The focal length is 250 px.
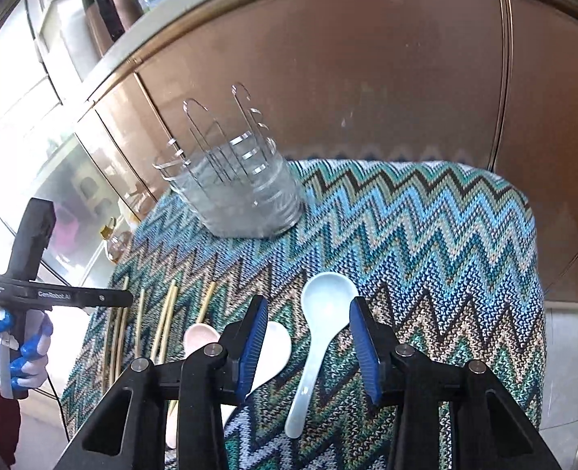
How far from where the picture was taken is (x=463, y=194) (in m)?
0.234

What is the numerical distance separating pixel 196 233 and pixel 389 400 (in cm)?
34.6

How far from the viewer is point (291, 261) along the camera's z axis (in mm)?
269

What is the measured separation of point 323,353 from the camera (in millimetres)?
192

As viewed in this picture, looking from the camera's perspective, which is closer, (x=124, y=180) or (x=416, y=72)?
(x=416, y=72)

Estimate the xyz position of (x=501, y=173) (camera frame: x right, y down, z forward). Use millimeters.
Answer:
(299, -89, 252)

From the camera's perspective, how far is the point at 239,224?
0.289 m

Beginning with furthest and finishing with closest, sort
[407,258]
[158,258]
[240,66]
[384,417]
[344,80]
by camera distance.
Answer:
[158,258] → [240,66] → [344,80] → [407,258] → [384,417]

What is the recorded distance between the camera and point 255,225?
11.18 inches

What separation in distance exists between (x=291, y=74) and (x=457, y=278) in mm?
303

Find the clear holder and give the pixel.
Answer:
(237,193)

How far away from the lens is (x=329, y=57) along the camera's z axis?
24.1 centimetres

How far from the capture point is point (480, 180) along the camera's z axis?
0.235 metres

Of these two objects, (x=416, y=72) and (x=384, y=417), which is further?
(x=416, y=72)

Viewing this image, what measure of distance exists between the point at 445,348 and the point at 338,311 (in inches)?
3.89

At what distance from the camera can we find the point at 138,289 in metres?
0.324

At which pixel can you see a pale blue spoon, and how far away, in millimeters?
(319, 327), 205 millimeters

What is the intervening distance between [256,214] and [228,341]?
0.640ft

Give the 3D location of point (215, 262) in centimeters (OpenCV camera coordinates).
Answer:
(-9.3, 3.5, 30.5)
